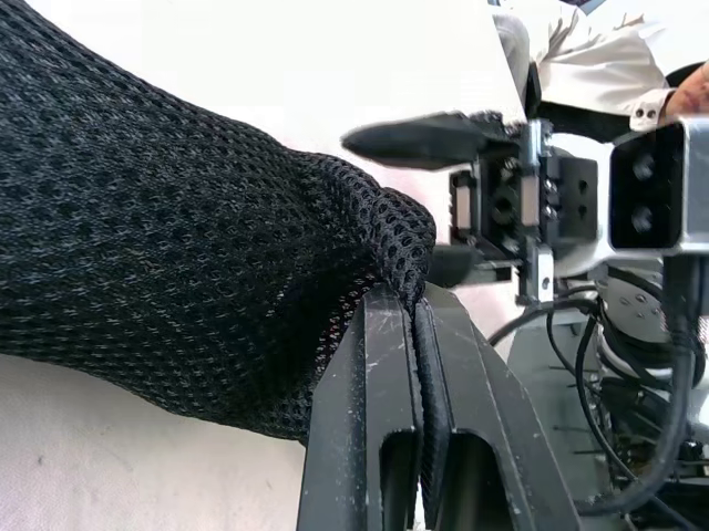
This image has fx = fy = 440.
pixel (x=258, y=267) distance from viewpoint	8.5cm
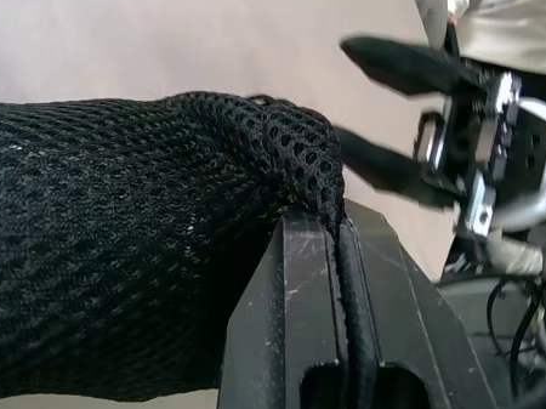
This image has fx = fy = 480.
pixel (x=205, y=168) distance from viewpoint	10.4cm
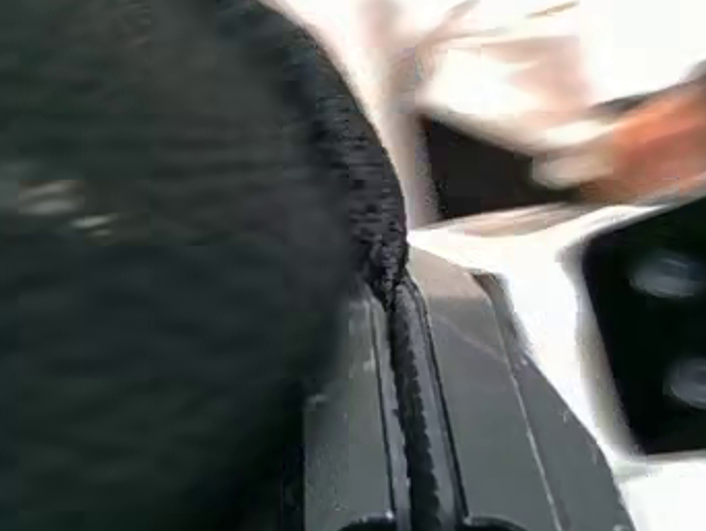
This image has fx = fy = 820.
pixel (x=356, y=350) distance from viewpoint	7.4cm
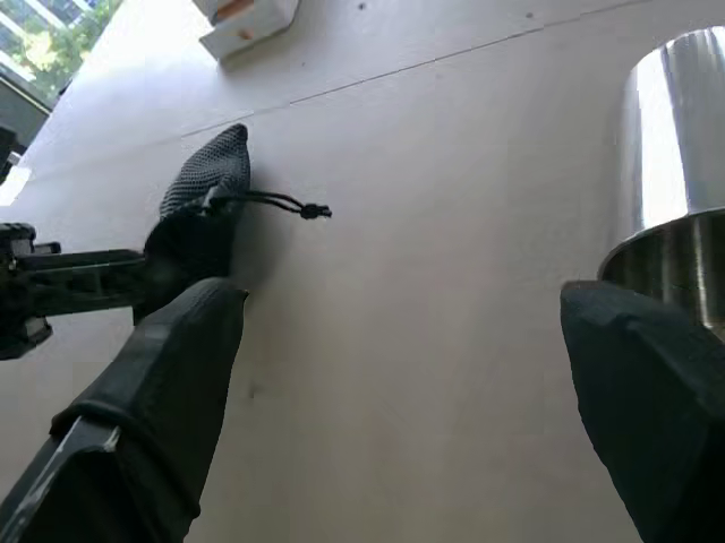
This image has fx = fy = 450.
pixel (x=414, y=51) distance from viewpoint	29.2cm
